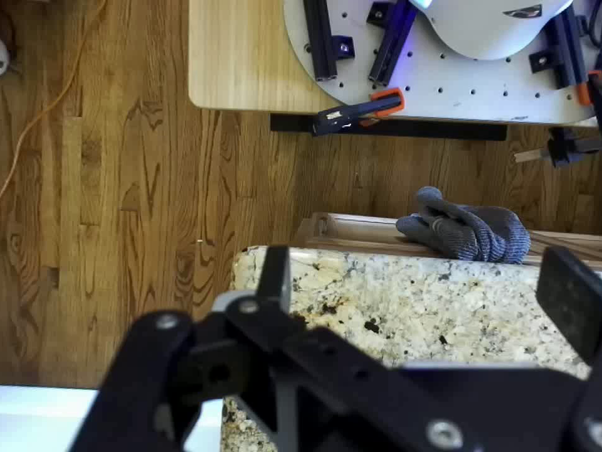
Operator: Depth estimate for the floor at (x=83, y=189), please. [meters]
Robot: around 1.476 m
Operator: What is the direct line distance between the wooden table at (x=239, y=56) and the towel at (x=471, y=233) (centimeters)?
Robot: around 37.0 cm
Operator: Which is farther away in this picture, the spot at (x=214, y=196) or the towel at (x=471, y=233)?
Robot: the spot at (x=214, y=196)
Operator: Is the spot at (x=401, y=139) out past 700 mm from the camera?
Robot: yes
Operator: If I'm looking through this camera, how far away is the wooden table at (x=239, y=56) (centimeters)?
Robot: around 56.8 cm
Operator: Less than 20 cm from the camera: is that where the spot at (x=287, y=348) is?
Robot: yes
